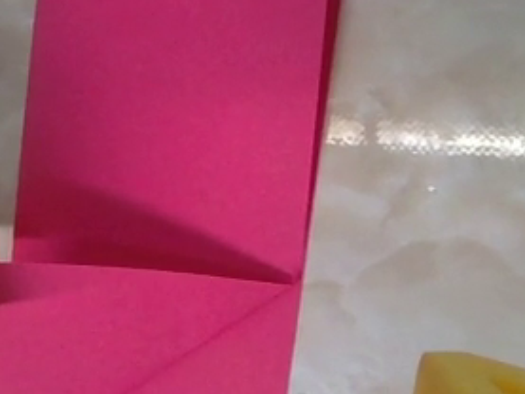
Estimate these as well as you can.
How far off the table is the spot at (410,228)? 0.0 centimeters
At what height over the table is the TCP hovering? 8.1 centimeters
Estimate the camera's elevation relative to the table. 15.5 centimeters
